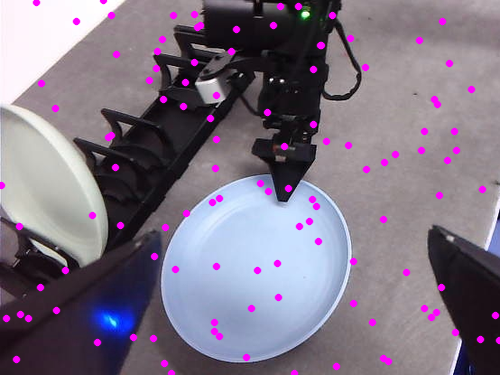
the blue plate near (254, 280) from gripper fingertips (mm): 319
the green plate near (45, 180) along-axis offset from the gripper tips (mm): 311
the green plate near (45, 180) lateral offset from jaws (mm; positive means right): -281
